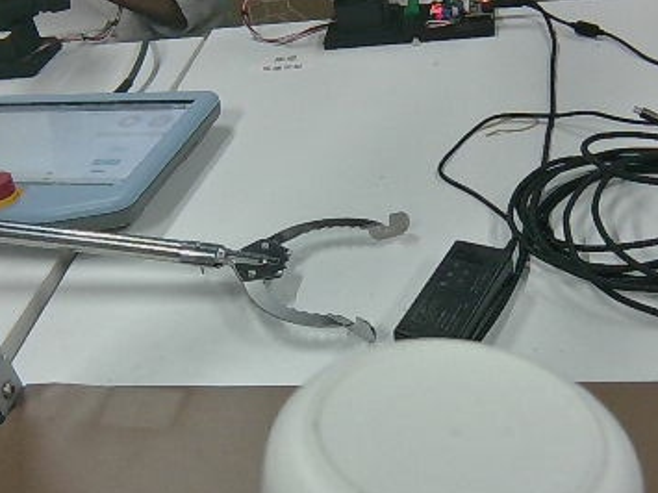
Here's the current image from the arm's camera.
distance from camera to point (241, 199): 780 millimeters
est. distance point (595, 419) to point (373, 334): 472 millimeters
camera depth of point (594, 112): 800 millimeters
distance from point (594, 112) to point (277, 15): 527 millimeters
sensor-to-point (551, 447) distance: 123 millimeters
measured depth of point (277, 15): 1177 millimeters
